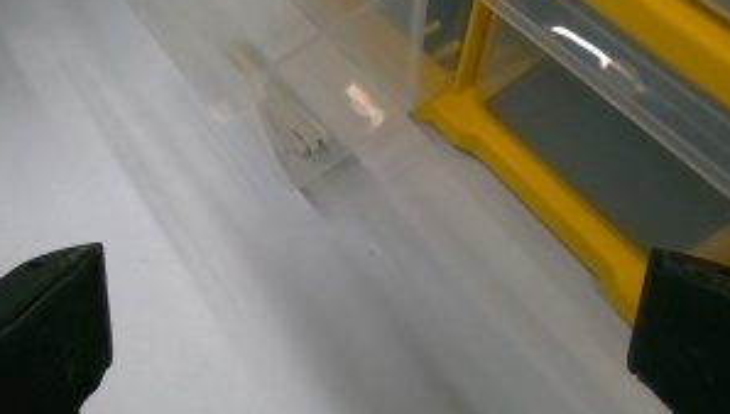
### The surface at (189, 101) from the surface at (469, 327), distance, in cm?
18.1

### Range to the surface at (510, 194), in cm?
25.5

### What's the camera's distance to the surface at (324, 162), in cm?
23.5

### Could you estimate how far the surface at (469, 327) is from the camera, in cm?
22.6

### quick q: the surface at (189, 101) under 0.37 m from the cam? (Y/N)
Y

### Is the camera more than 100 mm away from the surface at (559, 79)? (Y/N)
Y

